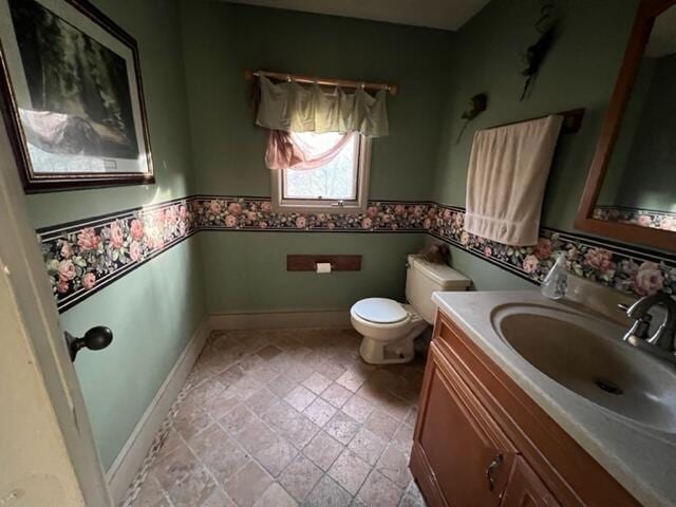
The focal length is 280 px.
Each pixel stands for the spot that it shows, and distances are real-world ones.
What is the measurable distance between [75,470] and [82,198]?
90 centimetres

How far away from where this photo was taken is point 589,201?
1.02m

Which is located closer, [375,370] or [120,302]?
[120,302]

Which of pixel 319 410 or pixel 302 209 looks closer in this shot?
pixel 319 410

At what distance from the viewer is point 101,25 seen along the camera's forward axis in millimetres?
1052

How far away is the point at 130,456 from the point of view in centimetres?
121

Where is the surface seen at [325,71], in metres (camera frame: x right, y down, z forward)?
(-0.08, -1.25, 1.89)

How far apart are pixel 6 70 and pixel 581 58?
1.90m

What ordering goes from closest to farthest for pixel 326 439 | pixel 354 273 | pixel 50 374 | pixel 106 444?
pixel 50 374 → pixel 106 444 → pixel 326 439 → pixel 354 273

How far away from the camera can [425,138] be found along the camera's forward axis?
2109mm

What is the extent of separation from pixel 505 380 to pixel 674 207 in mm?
737

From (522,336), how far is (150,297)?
1676 mm

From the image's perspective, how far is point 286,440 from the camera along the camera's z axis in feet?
4.62

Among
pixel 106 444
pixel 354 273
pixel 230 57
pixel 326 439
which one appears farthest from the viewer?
pixel 354 273

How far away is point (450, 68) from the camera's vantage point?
198 cm

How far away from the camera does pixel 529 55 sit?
1283mm

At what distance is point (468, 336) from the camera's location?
906 millimetres

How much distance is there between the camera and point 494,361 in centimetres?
79

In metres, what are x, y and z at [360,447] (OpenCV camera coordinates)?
(0.11, 0.98, 1.39)

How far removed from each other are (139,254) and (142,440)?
88 cm

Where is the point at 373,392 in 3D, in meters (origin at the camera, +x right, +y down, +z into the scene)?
(0.22, 0.88, 1.74)

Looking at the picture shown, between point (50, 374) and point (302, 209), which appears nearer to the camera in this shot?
point (50, 374)

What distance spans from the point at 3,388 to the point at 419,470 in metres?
1.38
